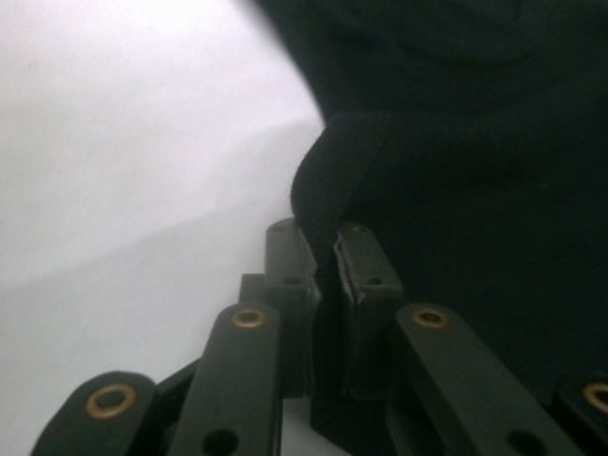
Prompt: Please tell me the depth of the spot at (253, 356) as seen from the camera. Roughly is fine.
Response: 62mm

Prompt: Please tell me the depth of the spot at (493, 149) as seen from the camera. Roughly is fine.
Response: 166mm

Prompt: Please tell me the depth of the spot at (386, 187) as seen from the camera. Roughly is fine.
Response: 134mm

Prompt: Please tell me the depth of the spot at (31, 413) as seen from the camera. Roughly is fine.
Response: 93mm

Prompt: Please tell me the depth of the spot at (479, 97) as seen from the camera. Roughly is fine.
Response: 178mm

